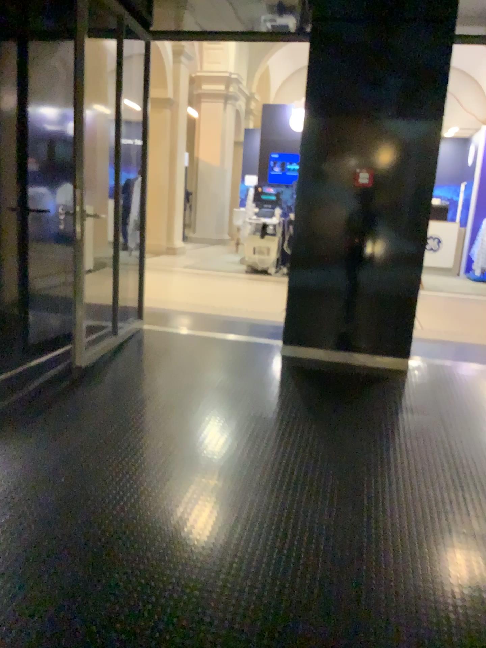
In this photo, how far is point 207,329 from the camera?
4.99 meters

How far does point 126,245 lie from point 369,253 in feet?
6.86

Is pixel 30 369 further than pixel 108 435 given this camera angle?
Yes

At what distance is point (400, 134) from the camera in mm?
4047

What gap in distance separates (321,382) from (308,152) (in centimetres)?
178

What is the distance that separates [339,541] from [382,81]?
3.21 meters

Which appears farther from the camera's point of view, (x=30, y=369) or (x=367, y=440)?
(x=30, y=369)

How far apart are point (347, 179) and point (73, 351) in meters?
2.40

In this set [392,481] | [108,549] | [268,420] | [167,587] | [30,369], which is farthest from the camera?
[30,369]

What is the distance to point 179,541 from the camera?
2.19 meters

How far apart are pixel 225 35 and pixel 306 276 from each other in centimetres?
211

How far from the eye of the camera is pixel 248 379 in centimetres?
390

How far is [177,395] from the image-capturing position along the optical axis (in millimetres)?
3572

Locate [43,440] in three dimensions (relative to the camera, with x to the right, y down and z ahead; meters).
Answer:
(-1.06, 0.66, 2.91)

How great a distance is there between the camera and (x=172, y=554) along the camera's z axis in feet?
6.94

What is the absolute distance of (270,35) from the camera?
441cm

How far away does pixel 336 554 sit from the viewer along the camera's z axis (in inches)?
85.4

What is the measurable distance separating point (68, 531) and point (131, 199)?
322 cm

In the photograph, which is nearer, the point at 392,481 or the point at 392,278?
the point at 392,481

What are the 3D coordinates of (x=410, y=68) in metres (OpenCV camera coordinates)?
(1.19, -1.76, 3.84)

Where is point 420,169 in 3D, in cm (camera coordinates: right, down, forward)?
(133, -110, 406)

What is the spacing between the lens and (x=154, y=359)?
4199 millimetres

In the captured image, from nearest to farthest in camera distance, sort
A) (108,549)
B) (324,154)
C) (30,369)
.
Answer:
(108,549) → (30,369) → (324,154)
